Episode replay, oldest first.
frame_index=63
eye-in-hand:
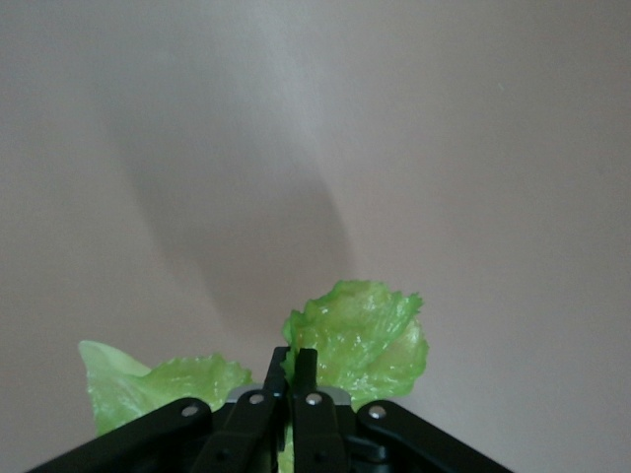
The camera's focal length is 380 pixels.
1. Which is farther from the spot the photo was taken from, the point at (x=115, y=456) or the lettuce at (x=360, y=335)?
lettuce at (x=360, y=335)
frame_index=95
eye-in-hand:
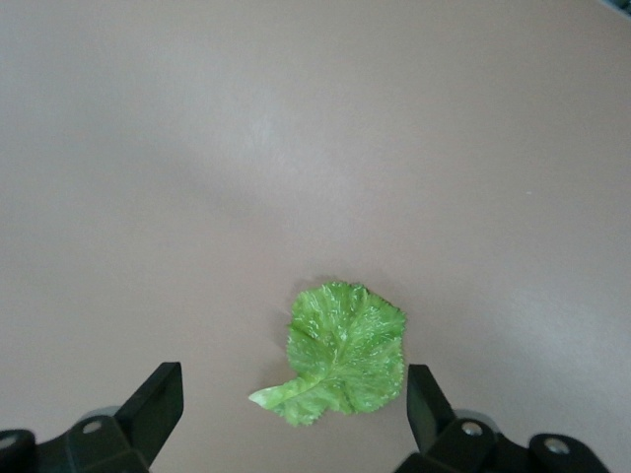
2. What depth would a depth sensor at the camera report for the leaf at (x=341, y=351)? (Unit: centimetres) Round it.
36
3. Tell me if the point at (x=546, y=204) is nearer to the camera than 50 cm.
yes
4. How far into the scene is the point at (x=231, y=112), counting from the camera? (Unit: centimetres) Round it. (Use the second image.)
38
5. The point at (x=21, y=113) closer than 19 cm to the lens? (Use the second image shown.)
no
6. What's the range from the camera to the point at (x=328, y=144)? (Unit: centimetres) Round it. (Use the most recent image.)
37
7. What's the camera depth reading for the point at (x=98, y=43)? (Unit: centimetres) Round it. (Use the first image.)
31
